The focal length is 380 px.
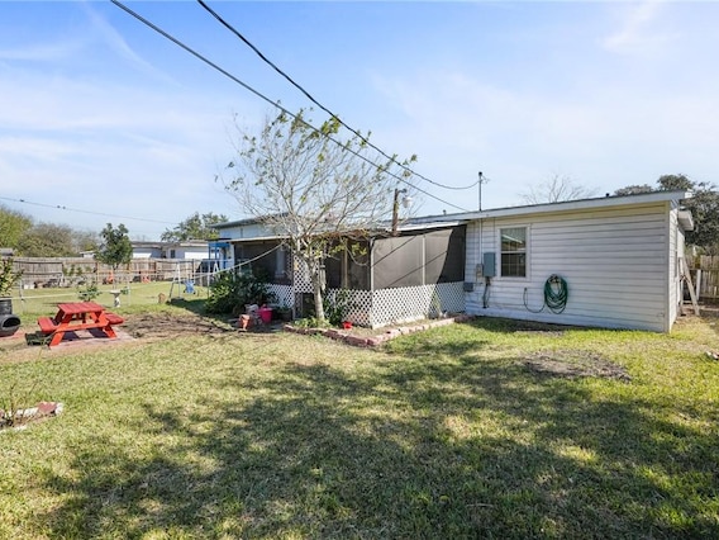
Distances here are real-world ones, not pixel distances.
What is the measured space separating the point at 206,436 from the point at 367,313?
5.16m

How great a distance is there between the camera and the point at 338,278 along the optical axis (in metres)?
8.82

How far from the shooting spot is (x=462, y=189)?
16021 millimetres

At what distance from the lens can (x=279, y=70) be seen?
4969 mm

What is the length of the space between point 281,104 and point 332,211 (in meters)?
2.30

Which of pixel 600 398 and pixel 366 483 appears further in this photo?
pixel 600 398

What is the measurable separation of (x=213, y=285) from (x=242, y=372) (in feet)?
23.5

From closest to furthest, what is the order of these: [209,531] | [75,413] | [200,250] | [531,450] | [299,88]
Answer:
[209,531]
[531,450]
[75,413]
[299,88]
[200,250]

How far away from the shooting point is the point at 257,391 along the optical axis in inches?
178

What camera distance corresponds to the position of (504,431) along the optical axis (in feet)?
11.1

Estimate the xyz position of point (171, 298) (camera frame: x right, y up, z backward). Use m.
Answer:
(-7.29, -1.10, -14.59)

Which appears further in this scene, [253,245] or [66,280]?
[66,280]

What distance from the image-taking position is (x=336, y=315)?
8.55m

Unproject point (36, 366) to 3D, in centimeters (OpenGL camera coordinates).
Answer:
(-470, -140, -544)

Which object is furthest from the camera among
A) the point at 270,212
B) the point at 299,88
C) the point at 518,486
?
the point at 270,212

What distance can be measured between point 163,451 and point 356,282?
5698 mm

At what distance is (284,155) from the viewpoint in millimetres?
7936

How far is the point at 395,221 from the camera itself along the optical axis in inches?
308

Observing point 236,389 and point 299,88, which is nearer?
point 236,389

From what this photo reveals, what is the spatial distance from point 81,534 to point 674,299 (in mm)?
11196

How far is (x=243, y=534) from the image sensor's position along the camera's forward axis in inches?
84.1

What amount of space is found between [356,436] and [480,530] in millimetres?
1371

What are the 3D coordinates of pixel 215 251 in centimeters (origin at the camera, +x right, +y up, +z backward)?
(-794, 102, -2081)
